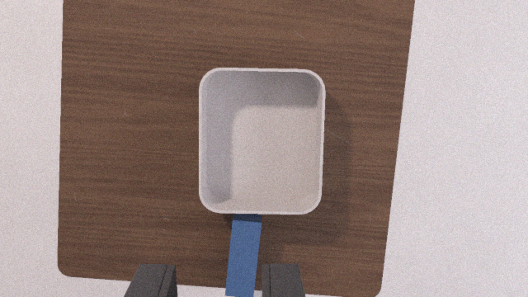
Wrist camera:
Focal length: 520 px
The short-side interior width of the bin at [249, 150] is 9 centimetres.
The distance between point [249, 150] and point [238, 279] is 10 centimetres.
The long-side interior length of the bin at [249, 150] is 10 centimetres.
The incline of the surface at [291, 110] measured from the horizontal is 0 deg.
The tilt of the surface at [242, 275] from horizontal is 0 deg.
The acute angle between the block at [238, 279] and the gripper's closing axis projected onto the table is 84 deg.
